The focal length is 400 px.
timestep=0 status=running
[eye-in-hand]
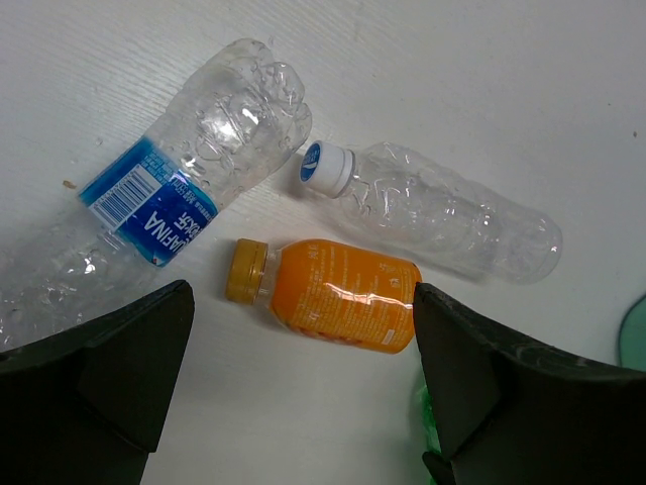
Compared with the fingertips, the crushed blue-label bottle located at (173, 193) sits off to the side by 6.3 cm to the left.
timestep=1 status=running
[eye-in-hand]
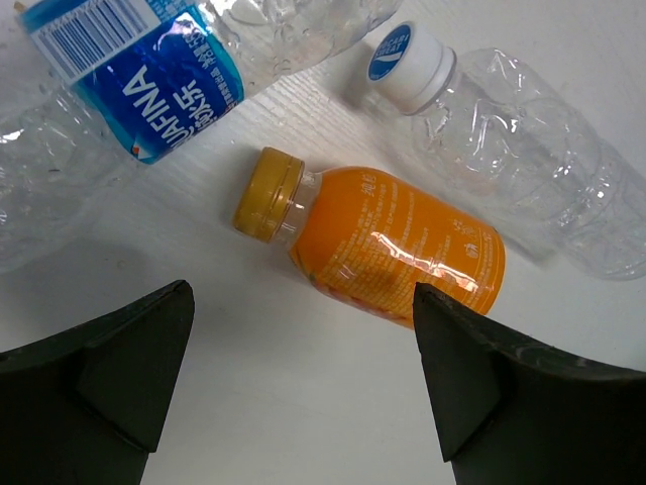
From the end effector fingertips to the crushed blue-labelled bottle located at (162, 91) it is 8.1 cm.
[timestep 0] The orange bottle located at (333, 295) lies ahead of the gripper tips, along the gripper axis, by 4.0 cm.
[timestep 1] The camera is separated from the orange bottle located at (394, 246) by 15.9 cm.
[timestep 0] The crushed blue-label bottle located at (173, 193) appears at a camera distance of 18.8 cm.
